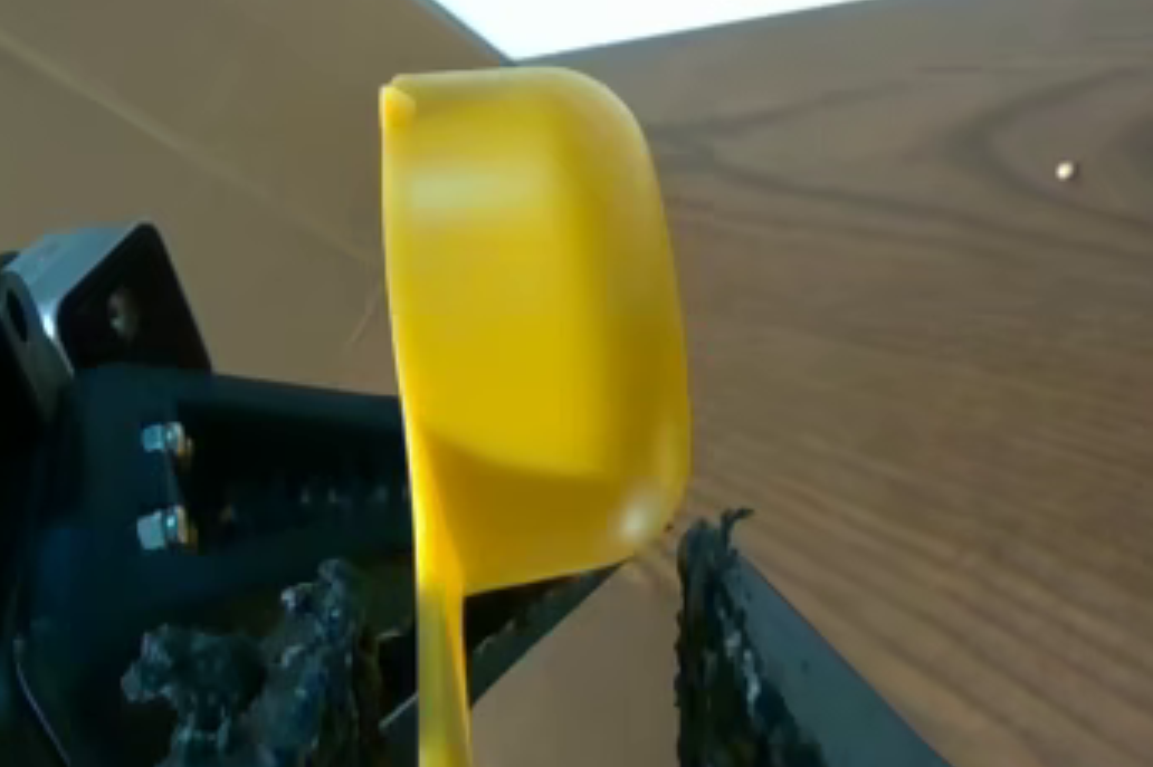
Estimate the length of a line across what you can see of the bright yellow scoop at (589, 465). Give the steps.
Actual span ≈ 2.6 cm
Endpoints: (413, 477), (687, 459)
Span in the image = √((687 − 413)² + (477 − 459)²) = 275 px
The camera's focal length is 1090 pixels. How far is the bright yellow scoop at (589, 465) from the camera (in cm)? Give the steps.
Distance from the camera = focal length × actual span ÷ span in the image = 1090 × 2.6 ÷ 275 = 10.3 cm
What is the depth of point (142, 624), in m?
0.110
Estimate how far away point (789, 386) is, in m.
0.515
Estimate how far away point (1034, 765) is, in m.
0.349
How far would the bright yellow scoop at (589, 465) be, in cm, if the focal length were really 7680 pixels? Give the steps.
Distance from the camera = focal length × actual span ÷ span in the image = 7680 × 2.6 ÷ 275 = 72.6 cm
